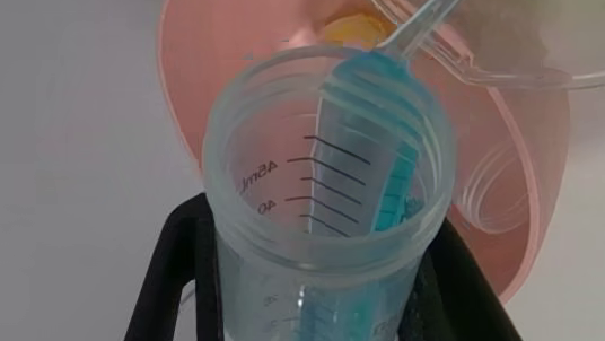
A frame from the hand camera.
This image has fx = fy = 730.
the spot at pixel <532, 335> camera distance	14.4 in
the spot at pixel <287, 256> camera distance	3.9 in
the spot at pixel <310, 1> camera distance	11.3 in
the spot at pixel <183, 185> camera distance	15.9 in
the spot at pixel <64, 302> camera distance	14.0 in
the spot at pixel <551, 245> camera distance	12.7 in
